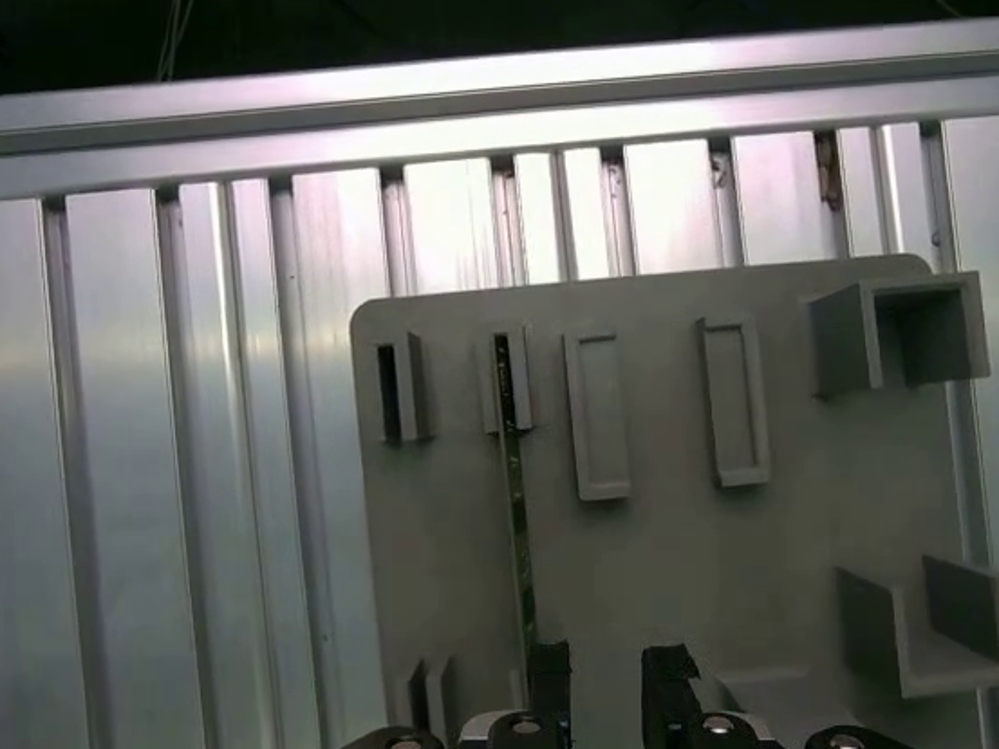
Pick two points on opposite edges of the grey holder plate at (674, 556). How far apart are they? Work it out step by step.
Physical span: about 20.5 cm
Edge pixels: (377, 573), (956, 519)
Span in pixels = sqrt((956 - 377)^2 + (573 - 519)^2) = 582 px
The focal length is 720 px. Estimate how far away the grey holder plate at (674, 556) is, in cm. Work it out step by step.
Distance = focal length * physical span / span in pixels = 720 * 20.5 / 582 = 25.4 cm
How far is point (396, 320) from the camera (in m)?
0.247
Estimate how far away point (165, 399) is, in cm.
25.1
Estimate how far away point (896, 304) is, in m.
0.235
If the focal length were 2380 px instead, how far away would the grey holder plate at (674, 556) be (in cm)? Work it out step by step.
Distance = focal length * physical span / span in pixels = 2380 * 20.5 / 582 = 83.8 cm
